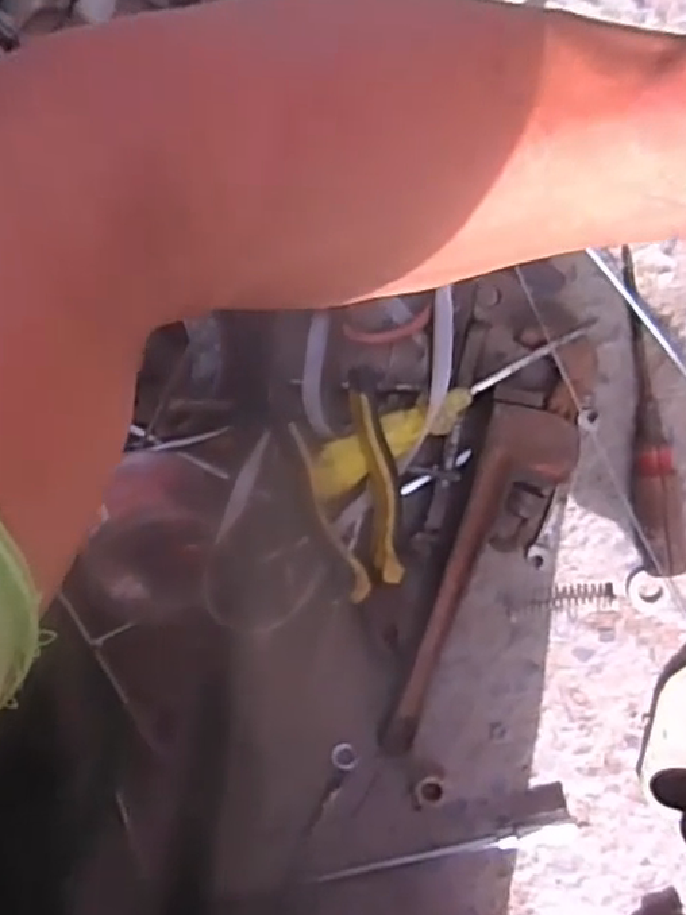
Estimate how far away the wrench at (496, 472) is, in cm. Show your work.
Edges: (525, 405), (408, 752)
Actual span across the view ~ 23.3 cm
Span in pixels = sqrt((525 - 408)**2 + (752 - 405)**2) = 366 px
Focal length ~ 860 px
Depth = focal length * actual span / span in pixels = 860 * 23.3 / 366 = 54.7 cm
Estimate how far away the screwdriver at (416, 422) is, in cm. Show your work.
Edges: (310, 478), (586, 335)
Actual span across the view ~ 18.3 cm
Span in pixels = sqrt((586 - 310)**2 + (478 - 335)**2) = 311 px
Depth = focal length * actual span / span in pixels = 860 * 18.3 / 311 = 50.6 cm
